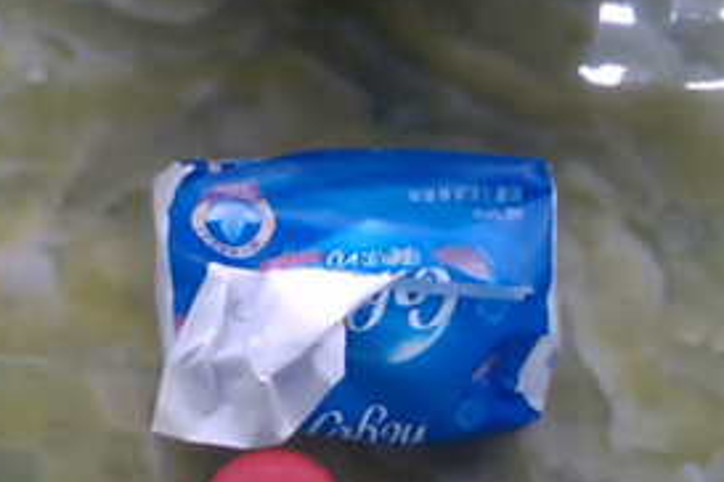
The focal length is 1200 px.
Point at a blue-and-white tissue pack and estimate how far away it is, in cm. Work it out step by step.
Location: (351, 260)
Edges: (158, 300), (553, 293)
Span in the image = √((553 - 158)² + (300 - 293)²) = 395 px
Actual span ≈ 14.1 cm
Distance = focal length × actual span / span in the image = 1200 × 14.1 / 395 = 42.8 cm
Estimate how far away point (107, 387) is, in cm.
45.9
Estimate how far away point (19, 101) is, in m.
0.463
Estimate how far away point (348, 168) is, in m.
0.442
